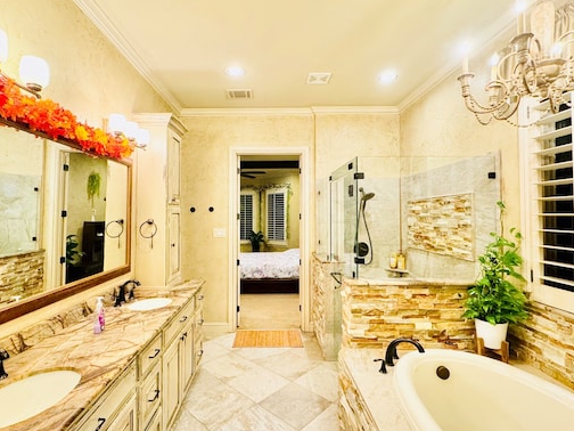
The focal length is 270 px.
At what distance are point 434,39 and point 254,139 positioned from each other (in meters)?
2.07

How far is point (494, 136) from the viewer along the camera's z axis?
2.04 metres

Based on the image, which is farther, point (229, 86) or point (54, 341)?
point (229, 86)

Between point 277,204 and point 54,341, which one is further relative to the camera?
point 277,204

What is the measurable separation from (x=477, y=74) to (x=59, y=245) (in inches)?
124

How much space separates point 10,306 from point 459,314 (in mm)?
2619

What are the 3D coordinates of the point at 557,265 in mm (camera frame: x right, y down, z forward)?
(1482, 271, 1602)

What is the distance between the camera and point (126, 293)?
80.5 inches

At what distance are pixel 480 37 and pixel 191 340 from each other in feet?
10.8

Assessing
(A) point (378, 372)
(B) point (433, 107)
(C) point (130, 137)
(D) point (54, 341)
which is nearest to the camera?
(D) point (54, 341)

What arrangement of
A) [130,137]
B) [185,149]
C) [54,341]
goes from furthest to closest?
[185,149] > [130,137] > [54,341]

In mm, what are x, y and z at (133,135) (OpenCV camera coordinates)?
(-1213, -633, 2076)

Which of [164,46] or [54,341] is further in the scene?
[164,46]

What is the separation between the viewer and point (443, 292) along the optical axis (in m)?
2.00

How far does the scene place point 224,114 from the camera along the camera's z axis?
346 cm

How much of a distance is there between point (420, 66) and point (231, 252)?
2828mm

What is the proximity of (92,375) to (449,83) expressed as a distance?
10.8 ft

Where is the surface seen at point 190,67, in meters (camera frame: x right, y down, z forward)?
(-0.91, -1.38, 2.49)

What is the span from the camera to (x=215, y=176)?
345 cm

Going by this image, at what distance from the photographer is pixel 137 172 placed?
237cm

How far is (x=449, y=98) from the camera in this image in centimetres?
257

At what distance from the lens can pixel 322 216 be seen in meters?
3.41

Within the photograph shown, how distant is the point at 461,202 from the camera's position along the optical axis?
233 cm
